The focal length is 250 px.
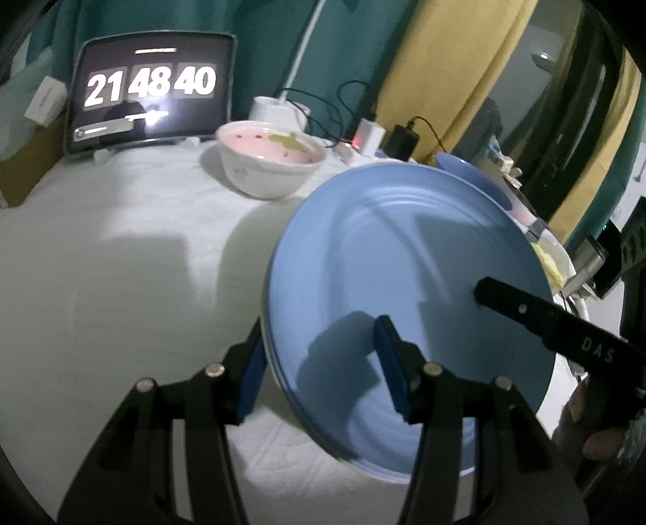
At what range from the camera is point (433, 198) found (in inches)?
6.93

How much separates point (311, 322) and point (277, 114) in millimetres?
322

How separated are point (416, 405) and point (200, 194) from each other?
0.814ft

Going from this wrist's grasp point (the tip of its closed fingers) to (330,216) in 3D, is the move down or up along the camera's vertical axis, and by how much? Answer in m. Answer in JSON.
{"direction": "up", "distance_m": 0.062}

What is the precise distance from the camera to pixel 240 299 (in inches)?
6.48

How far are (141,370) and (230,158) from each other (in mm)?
186

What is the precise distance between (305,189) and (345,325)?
21.2 cm

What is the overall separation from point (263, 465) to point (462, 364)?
0.424 feet

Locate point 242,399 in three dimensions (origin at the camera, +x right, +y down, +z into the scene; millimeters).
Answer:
(-26, 46, 71)

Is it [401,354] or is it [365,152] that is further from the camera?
[365,152]

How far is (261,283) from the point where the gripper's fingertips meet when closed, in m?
0.069

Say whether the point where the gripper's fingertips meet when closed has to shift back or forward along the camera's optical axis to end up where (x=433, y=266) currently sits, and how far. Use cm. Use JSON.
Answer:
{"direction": "forward", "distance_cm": 2.6}

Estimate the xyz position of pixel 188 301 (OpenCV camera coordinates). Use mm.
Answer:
(-89, 27, 148)

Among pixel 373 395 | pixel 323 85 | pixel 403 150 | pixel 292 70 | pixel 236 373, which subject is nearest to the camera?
pixel 236 373

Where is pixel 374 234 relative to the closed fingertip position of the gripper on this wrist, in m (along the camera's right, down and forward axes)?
(0.035, -0.052, 0.029)

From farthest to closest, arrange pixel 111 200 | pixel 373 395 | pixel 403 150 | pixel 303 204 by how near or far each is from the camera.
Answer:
pixel 403 150 > pixel 111 200 > pixel 303 204 > pixel 373 395

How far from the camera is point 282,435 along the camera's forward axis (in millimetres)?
112

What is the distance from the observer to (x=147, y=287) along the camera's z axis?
14.0cm

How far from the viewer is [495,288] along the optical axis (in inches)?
5.08

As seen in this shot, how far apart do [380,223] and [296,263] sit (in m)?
0.071

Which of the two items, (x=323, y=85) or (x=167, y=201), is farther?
(x=323, y=85)

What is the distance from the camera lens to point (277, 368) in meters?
0.089

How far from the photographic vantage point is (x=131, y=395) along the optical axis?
55mm

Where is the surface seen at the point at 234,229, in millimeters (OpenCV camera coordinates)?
(-77, -27, 208)

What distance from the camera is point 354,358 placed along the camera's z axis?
0.116 m

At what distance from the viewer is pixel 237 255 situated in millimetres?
189

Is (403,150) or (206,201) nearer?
(206,201)
